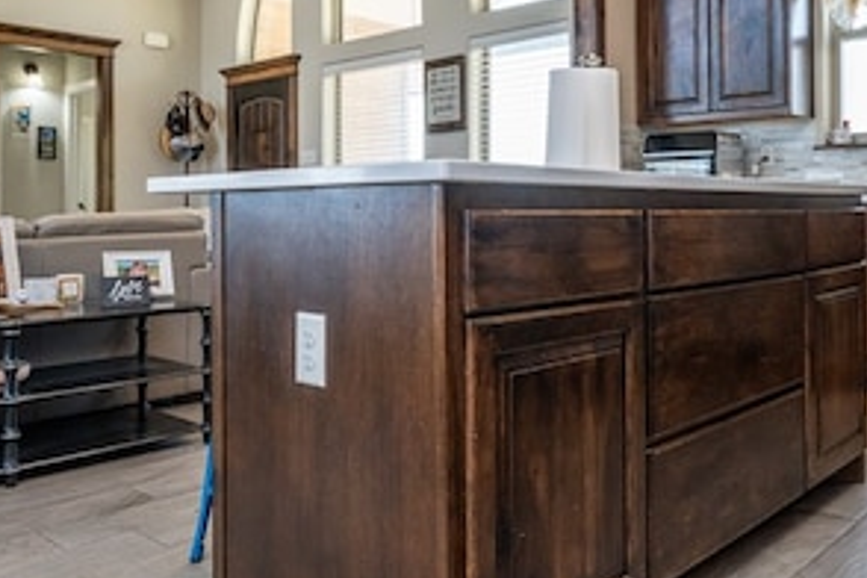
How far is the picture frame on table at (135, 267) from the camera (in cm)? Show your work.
Endpoints: (102, 274), (174, 274)
Actual size ≈ 29.4 cm
Size in pixels = 174 - 102 = 72 px
Focal length ≈ 850 px
Depth = focal length × actual size / size in pixels = 850 × 29.4 / 72 = 347.1 cm
